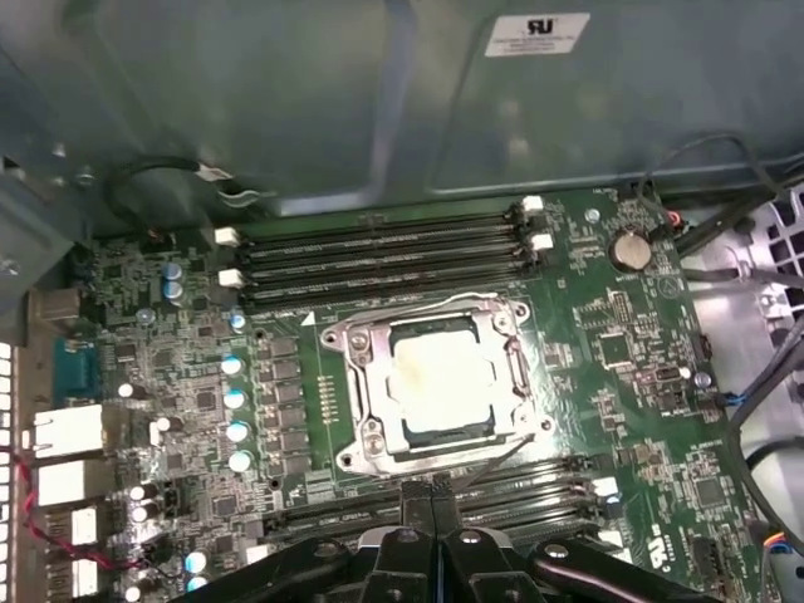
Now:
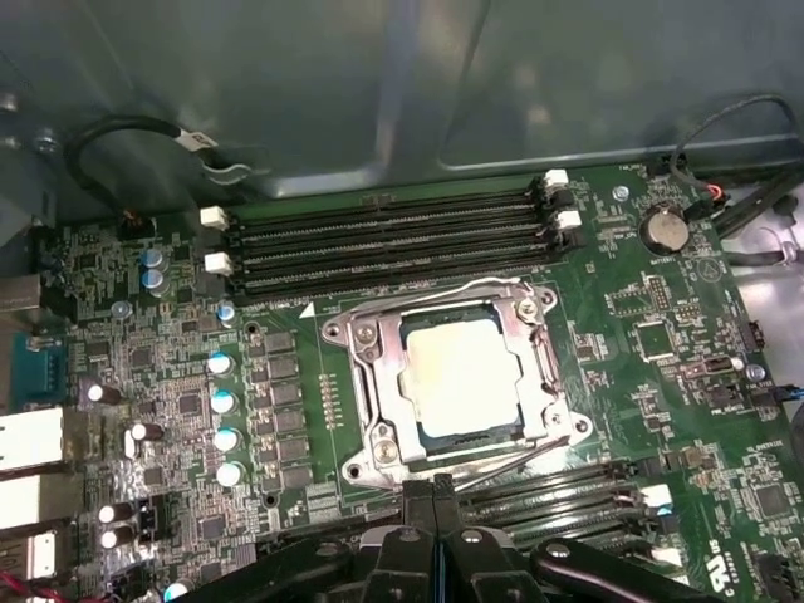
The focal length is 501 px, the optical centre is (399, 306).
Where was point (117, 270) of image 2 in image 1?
[141, 280]
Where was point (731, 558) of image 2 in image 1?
[670, 540]
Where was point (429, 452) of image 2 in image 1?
[411, 445]
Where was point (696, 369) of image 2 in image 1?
[649, 377]
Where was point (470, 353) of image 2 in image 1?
[450, 360]
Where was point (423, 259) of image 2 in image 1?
[412, 274]
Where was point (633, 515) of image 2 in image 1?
[586, 503]
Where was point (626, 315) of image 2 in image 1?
[590, 327]
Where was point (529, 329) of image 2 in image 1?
[503, 339]
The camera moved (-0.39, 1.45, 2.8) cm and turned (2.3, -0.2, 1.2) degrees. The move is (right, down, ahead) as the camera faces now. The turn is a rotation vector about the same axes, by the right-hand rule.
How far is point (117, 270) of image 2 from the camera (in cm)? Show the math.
Same point in image 1: (141, 280)
Lens distortion: small
Corrected for the turn = (141, 280) rotated by (-2.3, 0.2, -1.2) degrees = (143, 306)
Disparity in y = 306 - 270 = 36 px
Pixels from centre = 306 - 306 = 0 px
Depth = (focal length * move down - pixels from centre * move ahead) / disparity = (501 * 1.45 - 0 * 2.8) / 36 = (726.45 - 0) / 36 = 726.45 / 36 = 20.2 cm
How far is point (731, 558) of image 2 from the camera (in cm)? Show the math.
Same point in image 1: (670, 540)
Lens distortion: small
Corrected for the turn = (670, 540) rotated by (-2.3, 0.2, -1.2) degrees = (683, 560)
Disparity in x = 683 - 731 = -48 px
Pixels from centre = 683 - 399 = 284 px
Depth = (focal length * move right - pixels from centre * move ahead) / disparity = (501 * (-0.39) - 284 * 2.8) / (-48) = (-195.39 - 795.2) / (-48) = -990.59 / (-48) = 20.6 cm
